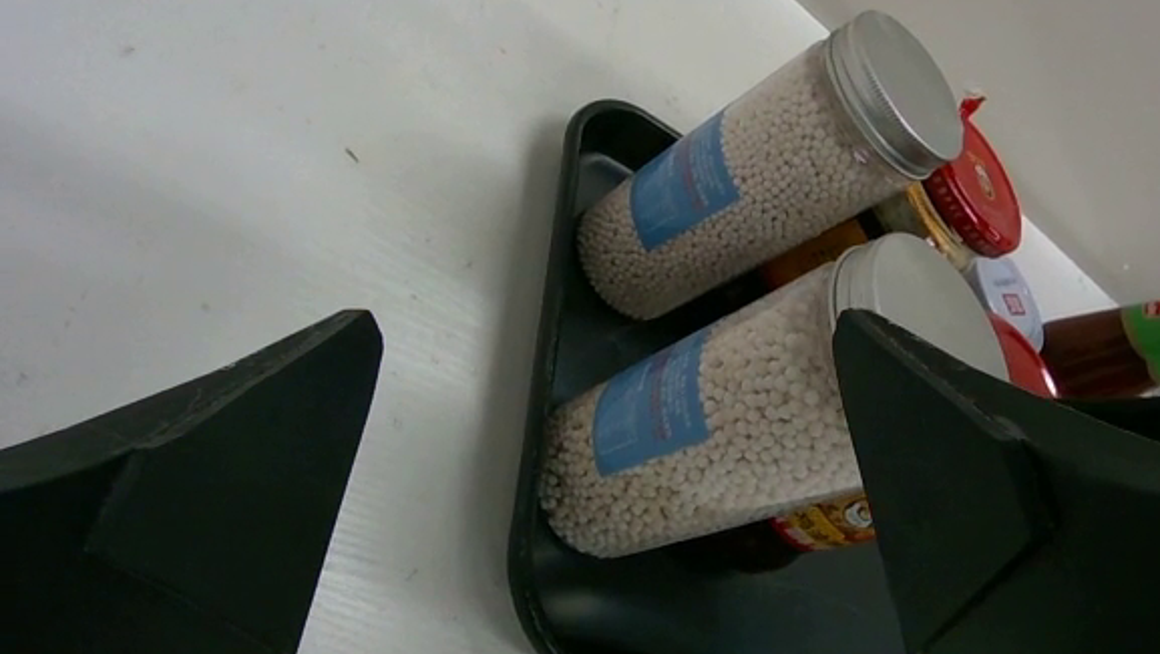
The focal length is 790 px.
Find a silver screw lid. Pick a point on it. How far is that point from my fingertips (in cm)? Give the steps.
Where the fingertips would meet: pixel (603, 328), depth ≈ 14.9 cm
Silver screw lid: pixel (891, 87), depth ≈ 24.2 cm
Forward = object depth − fingertip depth = 24.2 − 14.9 = 9.3 cm
Right of the fingertips ≈ 8.6 cm
Down from the fingertips ≈ -6.4 cm
Distance = √(forward² + right² + down²) = √(9.3² + 8.6² + (-6.4)²) = 14.2 cm
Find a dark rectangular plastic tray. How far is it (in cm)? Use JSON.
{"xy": [801, 636], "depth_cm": 32.9}
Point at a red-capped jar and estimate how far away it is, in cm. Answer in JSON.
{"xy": [961, 208], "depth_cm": 28.7}
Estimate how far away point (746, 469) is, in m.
0.212
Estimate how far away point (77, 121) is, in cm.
22.6
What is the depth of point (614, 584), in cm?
27.8
